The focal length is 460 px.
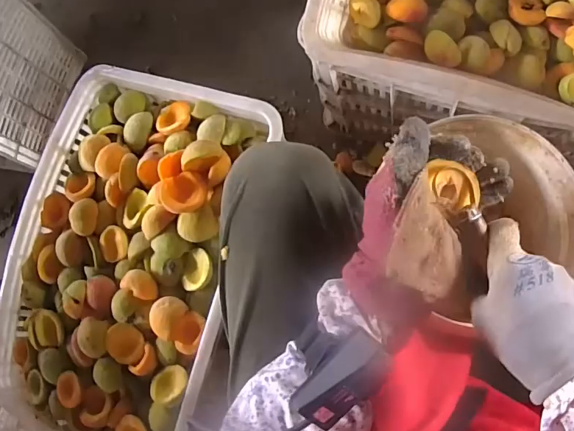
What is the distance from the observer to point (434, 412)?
366 millimetres

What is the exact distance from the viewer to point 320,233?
357 mm

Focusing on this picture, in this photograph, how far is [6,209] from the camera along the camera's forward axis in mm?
918

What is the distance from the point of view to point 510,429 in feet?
1.098

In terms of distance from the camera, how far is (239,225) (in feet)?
1.198

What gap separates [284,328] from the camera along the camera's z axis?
359 millimetres

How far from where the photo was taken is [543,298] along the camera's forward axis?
0.259m

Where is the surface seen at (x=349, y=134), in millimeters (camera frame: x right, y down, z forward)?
(104, -141, 778)

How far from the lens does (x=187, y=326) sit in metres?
0.512

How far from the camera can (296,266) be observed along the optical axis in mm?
357
